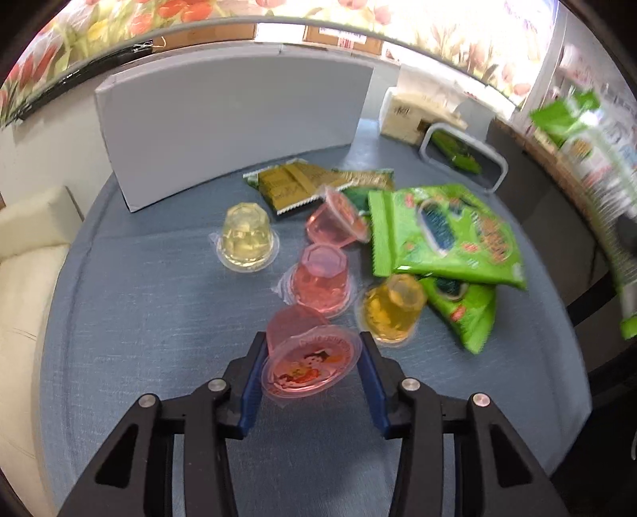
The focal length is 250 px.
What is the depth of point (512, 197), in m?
0.736
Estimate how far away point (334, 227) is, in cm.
15.7
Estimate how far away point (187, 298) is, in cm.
14.3
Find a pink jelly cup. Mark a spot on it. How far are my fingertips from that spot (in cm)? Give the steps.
Where the fingertips would meet: pixel (314, 338), depth ≈ 13.1 cm
Pink jelly cup: pixel (337, 225), depth ≈ 15.5 cm
Ahead = object depth - fingertip depth = 15.5 - 13.1 = 2.4 cm
Right of the fingertips ≈ 1.5 cm
Down from the fingertips ≈ -6.7 cm
Straight-line distance = √(ahead² + right² + down²) = √(2.4² + 1.5² + (-6.7)²) = 7.3 cm
